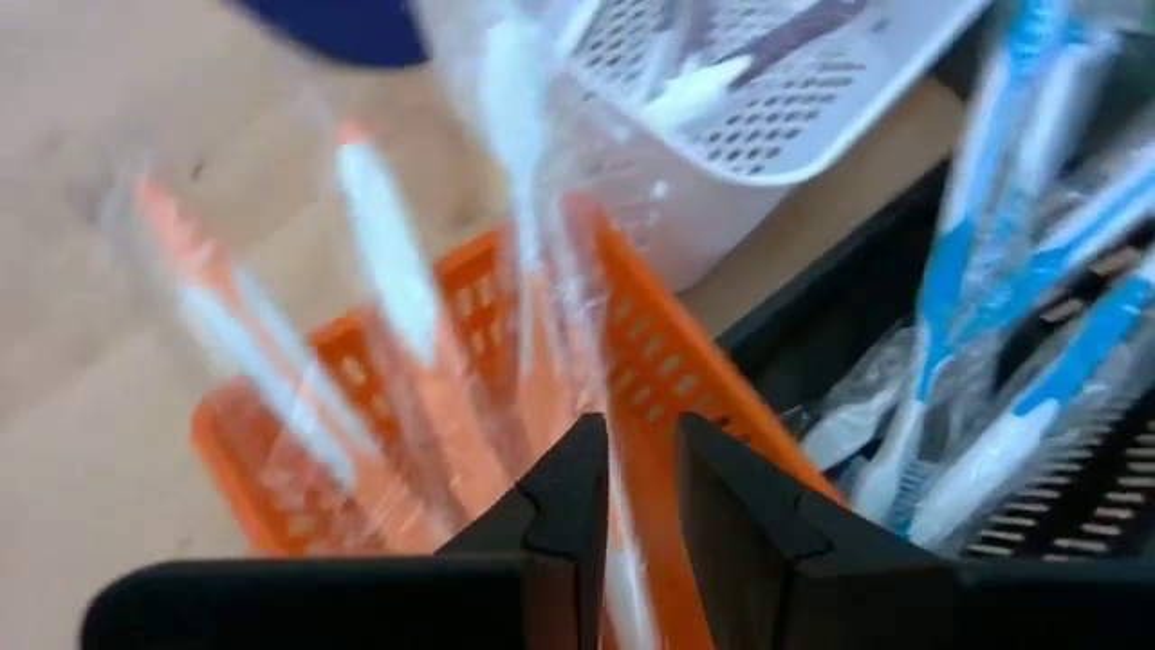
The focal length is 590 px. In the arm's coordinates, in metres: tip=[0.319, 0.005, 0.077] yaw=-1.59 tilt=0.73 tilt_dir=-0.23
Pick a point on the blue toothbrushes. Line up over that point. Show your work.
Blue toothbrushes: at (1090, 351)
Going straight down, the gripper lands at: (566, 485)
Error right in the picture ≈ 0.151 m
Error up in the picture ≈ 0.035 m
Picture right, in the arm's axes = (cos(yaw), sin(yaw)) = (cos(-1.59), sin(-1.59)) = (-0.019, -1.000)
Picture up, in the arm's axes = (-sin(yaw), cos(yaw)) = (1.000, -0.019)
Move = error right · picture right + error up · picture up = 0.151 · (-0.019, -1.000) + 0.035 · (1.000, -0.019) = (0.032, -0.152) m
Target = tip + move = (0.319, 0.005) + (0.032, -0.152) = (0.351, -0.147) m
Length of the move = √(0.032² + (-0.152)²) = 0.155 m
Lined up already (within 0.02 m)? 0.155 ≥ 0.02, so no
